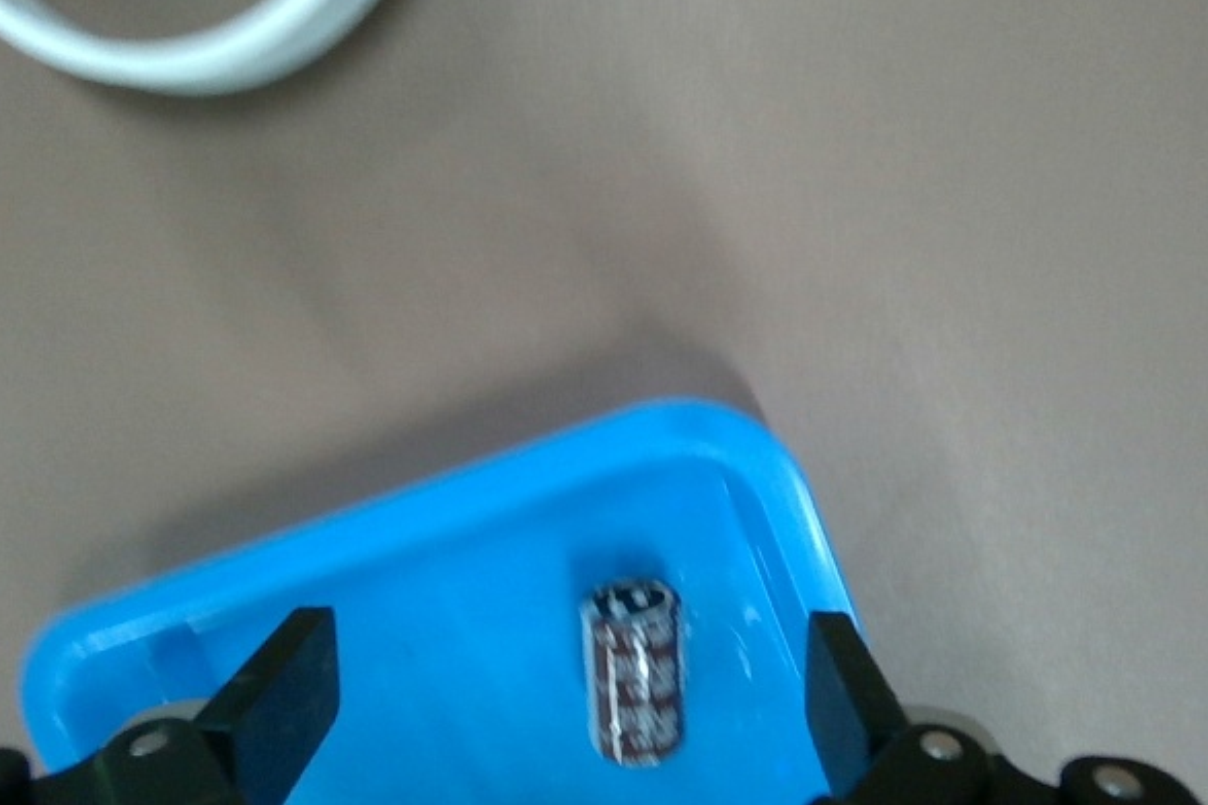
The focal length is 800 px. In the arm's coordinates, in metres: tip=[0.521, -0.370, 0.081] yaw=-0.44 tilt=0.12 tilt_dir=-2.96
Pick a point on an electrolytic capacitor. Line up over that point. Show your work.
Electrolytic capacitor: pixel (630, 616)
Spot straight below the gripper: (617, 506)
Offset right in the image ≈ 0.006 m
Offset up in the image ≈ -0.025 m
Image right, in the arm's axes = (cos(yaw), sin(yaw)) = (cos(-0.44), sin(-0.44)) = (0.905, -0.426)
Image up, in the arm's axes = (-sin(yaw), cos(yaw)) = (0.426, 0.905)
Move = offset right × image right + offset up × image up = 0.006 × (0.905, -0.426) + (-0.025) × (0.426, 0.905) = (-0.005, -0.025) m
Target = tip + move = (0.521, -0.370) + (-0.005, -0.025) = (0.516, -0.395) m
Distance to move = √((-0.005)² + (-0.025)²) = 0.025 m
Lined up before the move (within 0.02 m)? 0.025 ≥ 0.02, so no
